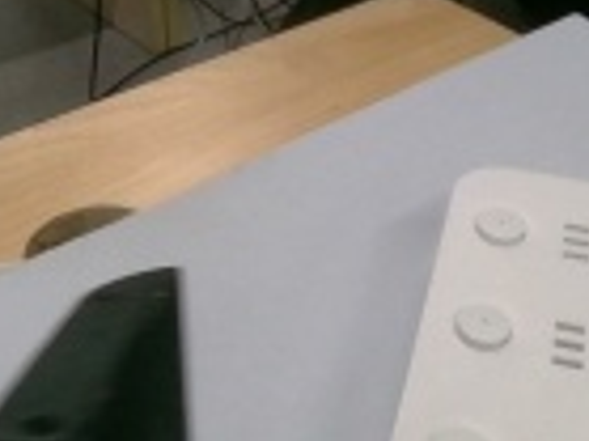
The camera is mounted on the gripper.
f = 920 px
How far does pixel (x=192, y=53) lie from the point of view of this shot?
62.5 inches or so.
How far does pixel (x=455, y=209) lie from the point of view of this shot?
10.6 inches or so.
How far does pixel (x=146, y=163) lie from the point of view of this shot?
14.7 inches or so.
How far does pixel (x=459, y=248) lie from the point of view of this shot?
10.2 inches or so.
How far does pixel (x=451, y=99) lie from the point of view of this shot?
14.7 inches or so.
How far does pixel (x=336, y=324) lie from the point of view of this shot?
10.9 inches or so.
